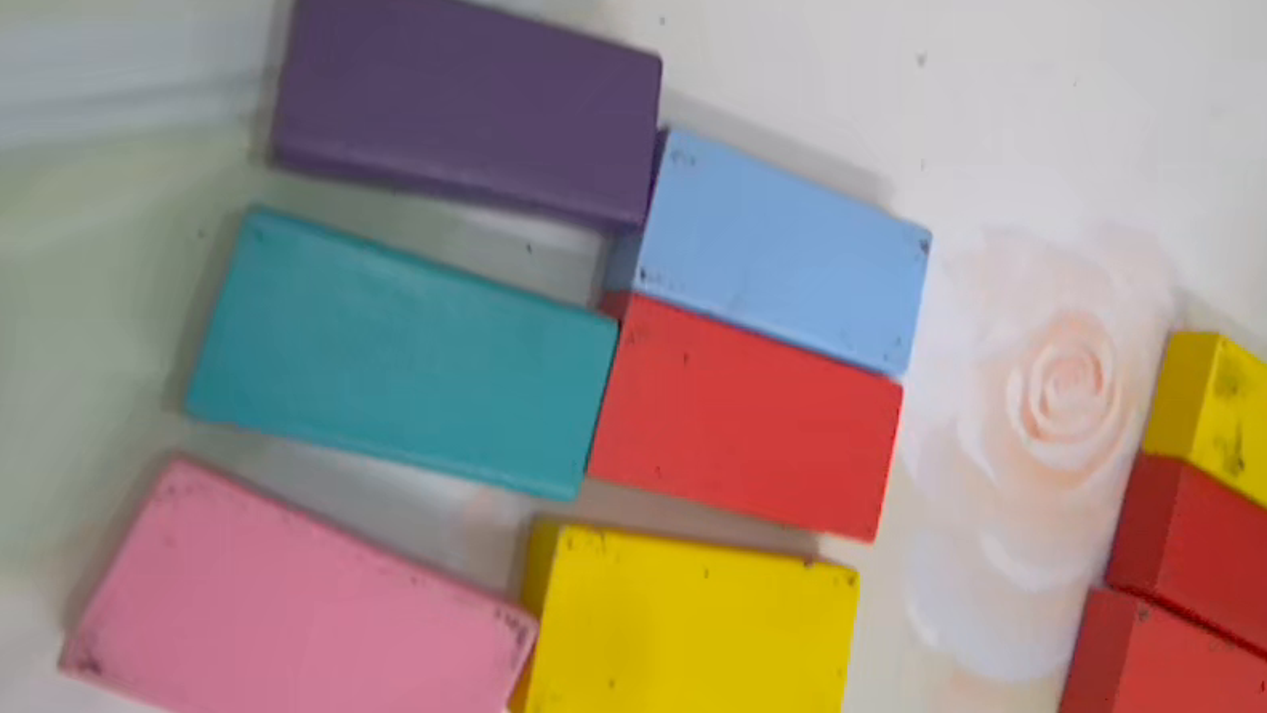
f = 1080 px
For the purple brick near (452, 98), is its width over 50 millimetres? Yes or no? no
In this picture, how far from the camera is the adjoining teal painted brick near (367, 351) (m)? Roughly 0.162 metres from the viewpoint.
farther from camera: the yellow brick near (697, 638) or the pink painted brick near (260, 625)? The yellow brick is further away.
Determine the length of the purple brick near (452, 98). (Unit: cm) Maybe 5.9 centimetres.
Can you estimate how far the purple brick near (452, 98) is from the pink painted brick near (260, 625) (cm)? My estimate is 7.8 centimetres.
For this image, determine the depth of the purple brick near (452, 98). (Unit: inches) 6.8 inches from the camera.
